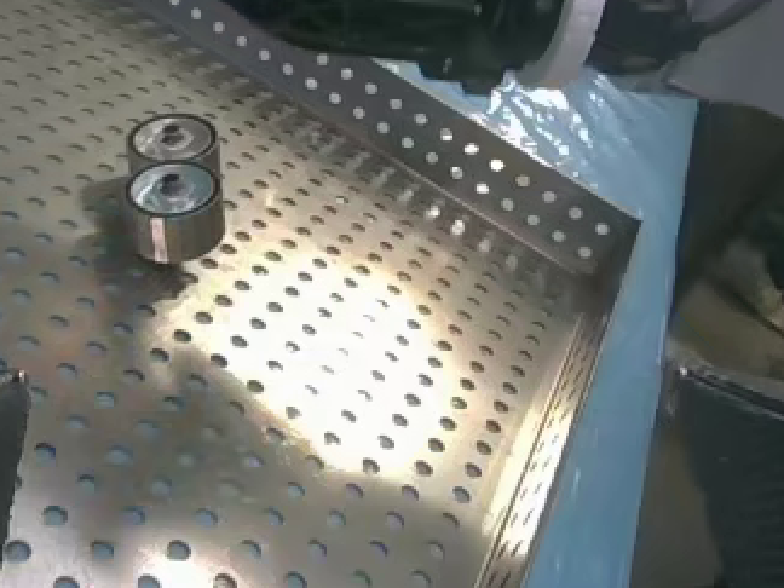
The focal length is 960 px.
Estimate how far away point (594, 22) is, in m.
0.296
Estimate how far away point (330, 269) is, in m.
0.373
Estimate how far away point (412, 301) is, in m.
0.379
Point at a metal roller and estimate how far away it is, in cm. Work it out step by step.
Location: (170, 197)
Edge pixels: (175, 163), (175, 262)
Size in pixels = 262 - 163 = 99 px
Physical size ≈ 3.5 cm
Distance from the camera = focal length · physical size / size in pixels = 960 · 3.5 / 99 = 33.9 cm
